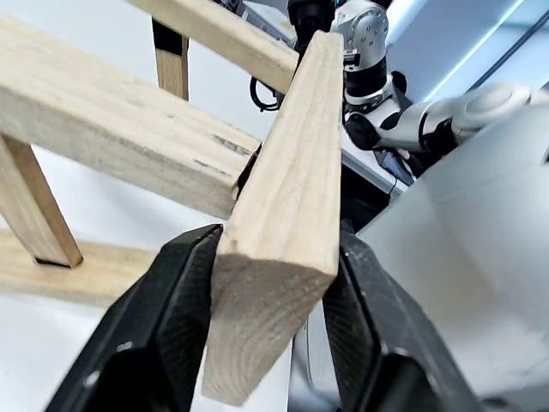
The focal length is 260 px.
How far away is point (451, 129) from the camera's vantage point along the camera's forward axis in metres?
0.322

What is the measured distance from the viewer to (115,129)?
2.82 inches

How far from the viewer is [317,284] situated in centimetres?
6.7

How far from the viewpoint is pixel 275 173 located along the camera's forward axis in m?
0.080

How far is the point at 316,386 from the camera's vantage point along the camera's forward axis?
0.265 m

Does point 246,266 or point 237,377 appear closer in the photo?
point 246,266

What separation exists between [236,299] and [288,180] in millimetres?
38

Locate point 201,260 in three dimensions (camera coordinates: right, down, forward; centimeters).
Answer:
(-2.0, 1.1, 7.0)

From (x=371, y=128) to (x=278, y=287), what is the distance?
0.406 meters

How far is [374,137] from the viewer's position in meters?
0.413

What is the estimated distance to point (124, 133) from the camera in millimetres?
72

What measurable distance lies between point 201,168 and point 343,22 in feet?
1.123

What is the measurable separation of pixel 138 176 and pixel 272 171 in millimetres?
42

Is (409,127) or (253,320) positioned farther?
(409,127)

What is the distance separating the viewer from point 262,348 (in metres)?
0.089

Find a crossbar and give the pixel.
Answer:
[51,269]

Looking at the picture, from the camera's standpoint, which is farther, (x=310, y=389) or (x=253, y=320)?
(x=310, y=389)

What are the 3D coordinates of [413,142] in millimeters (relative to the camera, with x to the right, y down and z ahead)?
(196, -110, 367)
